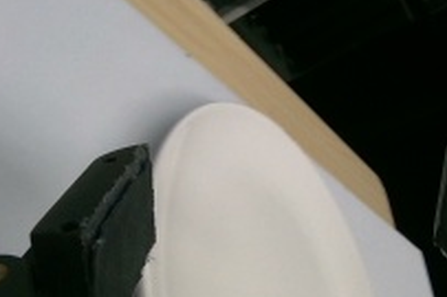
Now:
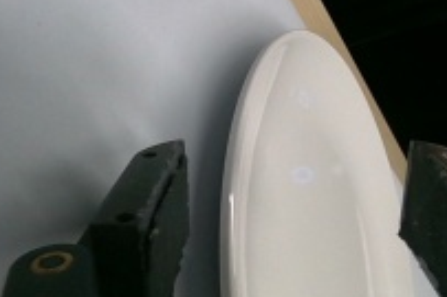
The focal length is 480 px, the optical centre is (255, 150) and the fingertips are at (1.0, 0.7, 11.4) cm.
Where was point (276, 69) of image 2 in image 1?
[181, 144]
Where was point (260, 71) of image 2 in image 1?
[169, 145]
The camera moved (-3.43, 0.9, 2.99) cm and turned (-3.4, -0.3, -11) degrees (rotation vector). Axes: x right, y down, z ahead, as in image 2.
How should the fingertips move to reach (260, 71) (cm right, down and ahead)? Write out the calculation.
Same point in image 1: (169, 145)
Lens distortion: small
Corrected for the turn = (169, 145) rotated by (3.4, 0.3, 11) degrees = (177, 101)
Disparity in x = 177 − 260 = -83 px
Pixels from centre = 177 − 255 = -78 px
Depth = (focal length × move right − pixels from centre × move ahead) ÷ disparity = (480 × (-3.43) − (-78) × 2.99) ÷ (-83) = (-1646.4 − (-233.22)) ÷ (-83) = -1413.18 ÷ (-83) = 17.0 cm
Right of the camera = (x − centre x) × depth ÷ focal length = (260 − 255) × 17.0 ÷ 480 = 0.2 cm
Down from the camera = (y − centre y) × depth ÷ focal length = (71 − 150) × 17.0 ÷ 480 = -2.8 cm
From the fingertips = (right, down, depth) − fingertips = (0.2, -2.8, 17.0) − (1.0, 0.7, 11.4) = (-0.8, -3.5, 5.6) cm
Between the fingers? no
